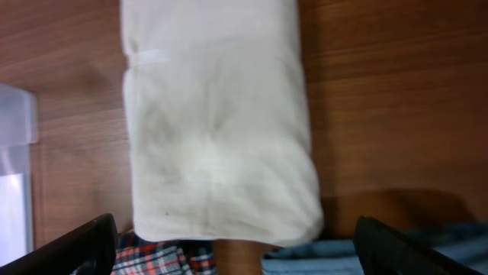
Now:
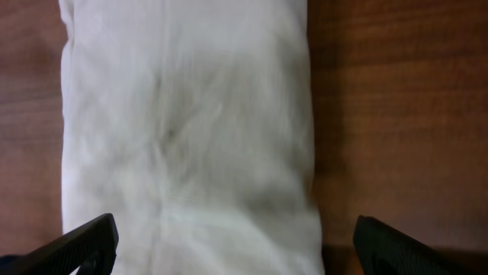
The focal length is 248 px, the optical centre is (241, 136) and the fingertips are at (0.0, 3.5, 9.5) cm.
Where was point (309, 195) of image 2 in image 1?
[310, 159]
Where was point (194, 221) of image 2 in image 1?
[235, 184]
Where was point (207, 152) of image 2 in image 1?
[242, 136]
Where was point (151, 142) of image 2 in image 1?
[203, 132]
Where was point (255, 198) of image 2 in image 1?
[276, 163]
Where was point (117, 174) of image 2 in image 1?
[175, 158]
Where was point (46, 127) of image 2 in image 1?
[96, 135]
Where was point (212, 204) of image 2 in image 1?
[247, 170]
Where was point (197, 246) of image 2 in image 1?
[238, 200]
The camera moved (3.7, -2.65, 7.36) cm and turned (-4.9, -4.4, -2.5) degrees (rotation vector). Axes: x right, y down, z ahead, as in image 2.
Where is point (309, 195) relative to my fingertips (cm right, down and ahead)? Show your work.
Same point in image 1: (310, 159)
Lens distortion: small
Corrected for the turn = (310, 159) rotated by (4.9, 4.4, 2.5) degrees = (330, 141)
Disparity in y = 141 − 195 = -54 px
Pixels from centre = 141 − 136 = 5 px
Depth = (focal length × move down − pixels from centre × move ahead) ÷ disparity = (248 × (-2.65) − 5 × 7.36) ÷ (-54) = (-657.2 − 36.8) ÷ (-54) = -694 ÷ (-54) = 12.9 cm
Right of the camera = (x − centre x) × depth ÷ focal length = (309 − 241) × 12.9 ÷ 248 = 3.5 cm
Down from the camera = (y − centre y) × depth ÷ focal length = (195 − 136) × 12.9 ÷ 248 = 3.1 cm
Offset = (right, down, depth) − fingertips = (3.5, 3.1, 12.9) − (0.0, 3.5, 9.5) = (3.5, -0.4, 3.4) cm
Between the fingers? no
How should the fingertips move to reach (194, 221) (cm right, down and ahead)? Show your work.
Same point in image 1: (235, 184)
Lens distortion: small
Corrected for the turn = (235, 184) rotated by (4.9, 4.4, 2.5) degrees = (252, 162)
Disparity in y = 162 − 221 = -59 px
Pixels from centre = 162 − 136 = 26 px
Depth = (focal length × move down − pixels from centre × move ahead) ÷ disparity = (248 × (-2.65) − 26 × 7.36) ÷ (-59) = (-657.2 − 191.36) ÷ (-59) = -848.56 ÷ (-59) = 14.4 cm
Right of the camera = (x − centre x) × depth ÷ focal length = (194 − 241) × 14.4 ÷ 248 = -2.7 cm
Down from the camera = (y − centre y) × depth ÷ focal length = (221 − 136) × 14.4 ÷ 248 = 4.9 cm
Offset = (right, down, depth) − fingertips = (-2.7, 4.9, 14.4) − (0.0, 3.5, 9.5) = (-2.7, 1.4, 4.9) cm
Between the fingers? no
